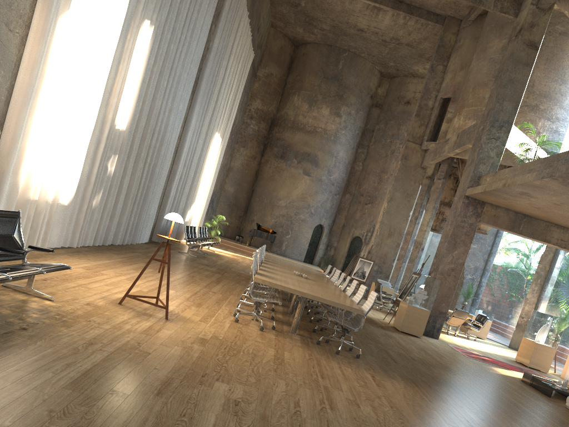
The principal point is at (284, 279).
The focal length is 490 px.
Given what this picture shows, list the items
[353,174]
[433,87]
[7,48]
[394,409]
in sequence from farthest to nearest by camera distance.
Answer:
[353,174]
[433,87]
[7,48]
[394,409]

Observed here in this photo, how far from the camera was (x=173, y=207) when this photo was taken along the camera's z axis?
602 inches

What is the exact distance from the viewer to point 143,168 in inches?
449

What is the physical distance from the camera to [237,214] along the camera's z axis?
2726 cm

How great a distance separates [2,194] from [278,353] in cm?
401

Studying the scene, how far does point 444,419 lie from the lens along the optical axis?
18.0ft

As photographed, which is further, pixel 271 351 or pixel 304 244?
pixel 304 244

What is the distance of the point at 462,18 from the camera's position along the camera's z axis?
62.6ft

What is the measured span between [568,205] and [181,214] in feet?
38.5

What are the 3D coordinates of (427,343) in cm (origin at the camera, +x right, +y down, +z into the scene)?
(341, 153, 1170)

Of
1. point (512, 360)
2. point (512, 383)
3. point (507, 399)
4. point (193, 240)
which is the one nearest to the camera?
point (507, 399)

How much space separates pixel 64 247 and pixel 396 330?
7.86 m

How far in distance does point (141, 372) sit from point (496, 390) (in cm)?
659

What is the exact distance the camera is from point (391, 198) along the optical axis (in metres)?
19.7

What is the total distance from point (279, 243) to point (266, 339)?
64.8 feet

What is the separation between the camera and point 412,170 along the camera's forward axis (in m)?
19.6

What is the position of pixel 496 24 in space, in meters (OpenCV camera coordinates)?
(7.08, -8.50, 16.30)

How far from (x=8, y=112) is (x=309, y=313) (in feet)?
21.6

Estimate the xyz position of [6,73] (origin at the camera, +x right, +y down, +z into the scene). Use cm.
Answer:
(-330, -245, 580)

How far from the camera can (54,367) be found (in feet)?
11.7

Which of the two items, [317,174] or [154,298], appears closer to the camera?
[154,298]

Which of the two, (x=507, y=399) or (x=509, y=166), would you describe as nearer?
(x=507, y=399)

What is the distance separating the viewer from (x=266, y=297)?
739 cm
